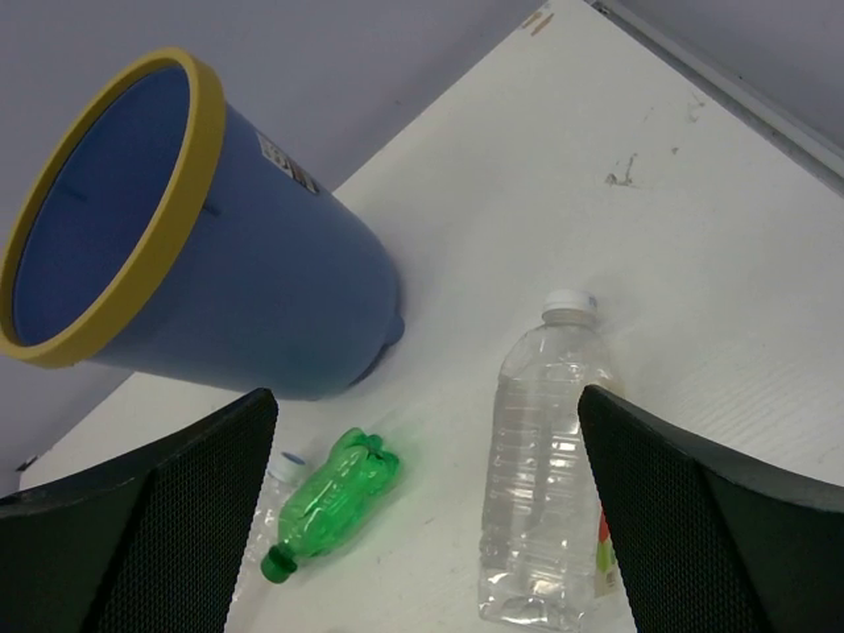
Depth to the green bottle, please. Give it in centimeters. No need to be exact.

About 45 cm.

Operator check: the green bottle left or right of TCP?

Should be left.

